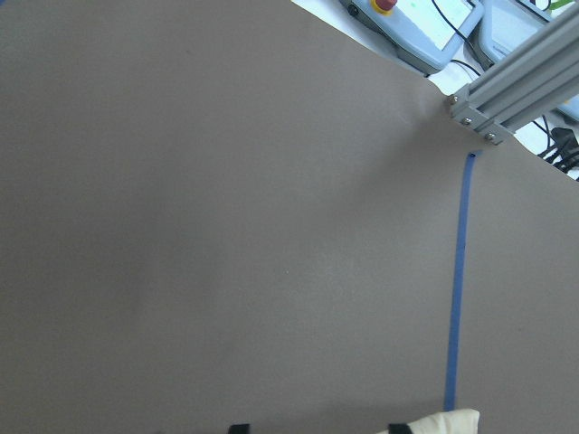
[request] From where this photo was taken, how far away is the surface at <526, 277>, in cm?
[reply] 39.9 cm
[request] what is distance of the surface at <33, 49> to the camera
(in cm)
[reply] 27.0 cm
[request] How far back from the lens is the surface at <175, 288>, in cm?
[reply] 25.6 cm
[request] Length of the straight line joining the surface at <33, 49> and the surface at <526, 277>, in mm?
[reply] 443 mm
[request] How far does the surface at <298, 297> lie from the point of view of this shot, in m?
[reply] 0.289 m
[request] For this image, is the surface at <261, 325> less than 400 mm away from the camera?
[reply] Yes
